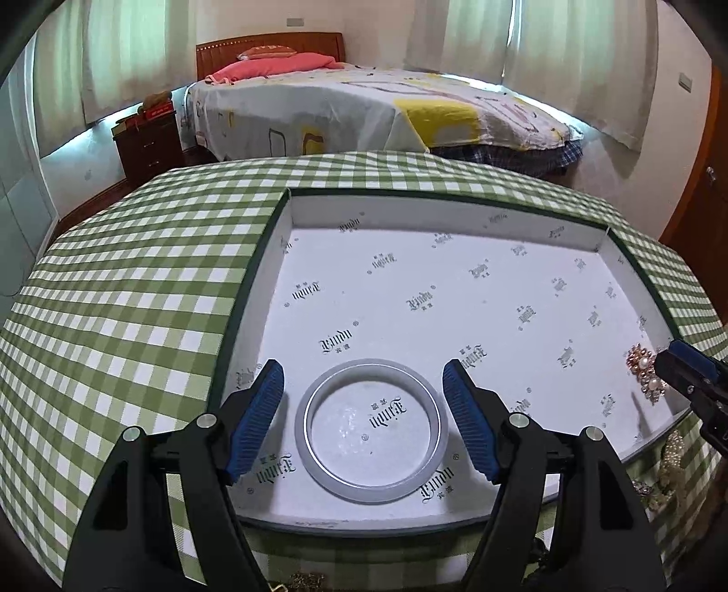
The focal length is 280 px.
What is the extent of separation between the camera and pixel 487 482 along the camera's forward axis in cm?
10.0

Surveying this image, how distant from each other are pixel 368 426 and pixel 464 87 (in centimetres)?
140.6

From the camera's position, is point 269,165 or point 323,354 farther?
point 269,165

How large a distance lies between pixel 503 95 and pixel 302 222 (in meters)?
1.49

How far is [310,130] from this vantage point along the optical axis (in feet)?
1.70

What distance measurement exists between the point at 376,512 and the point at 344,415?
5.0 centimetres

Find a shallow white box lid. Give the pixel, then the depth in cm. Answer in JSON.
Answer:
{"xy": [409, 218], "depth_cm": 22.0}

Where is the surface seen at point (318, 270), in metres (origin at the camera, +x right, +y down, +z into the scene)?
(-0.032, -0.016, 0.190)

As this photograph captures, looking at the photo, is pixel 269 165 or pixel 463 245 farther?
pixel 269 165

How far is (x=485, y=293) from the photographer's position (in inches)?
7.18

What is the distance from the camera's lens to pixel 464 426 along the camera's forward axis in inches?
3.35

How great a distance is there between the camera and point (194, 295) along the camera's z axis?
0.561ft

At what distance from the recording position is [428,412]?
0.410ft

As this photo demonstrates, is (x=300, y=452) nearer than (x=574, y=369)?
Yes

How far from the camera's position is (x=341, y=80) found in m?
0.59

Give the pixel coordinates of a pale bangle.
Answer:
(371, 489)

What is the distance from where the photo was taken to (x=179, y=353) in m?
0.14

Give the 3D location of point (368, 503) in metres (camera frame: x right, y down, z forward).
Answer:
(0.002, 0.090, 0.096)

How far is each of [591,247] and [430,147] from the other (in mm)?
318
